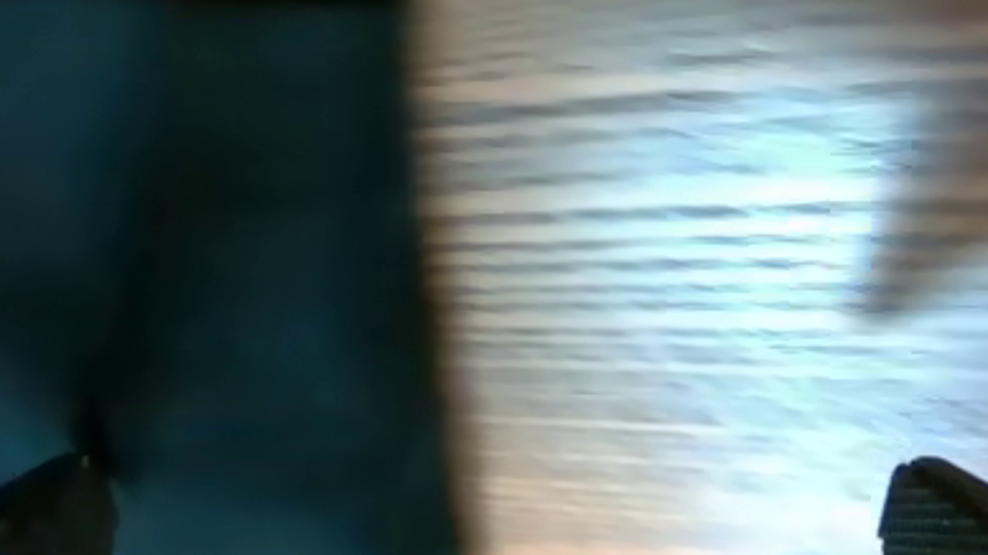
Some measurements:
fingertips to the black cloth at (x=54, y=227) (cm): 8
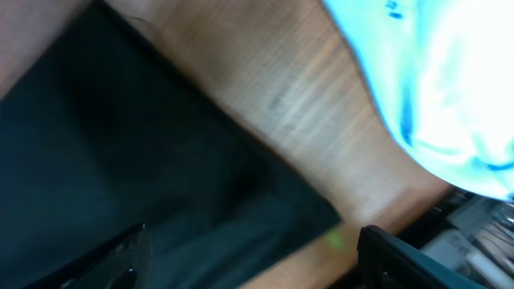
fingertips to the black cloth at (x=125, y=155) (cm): 9
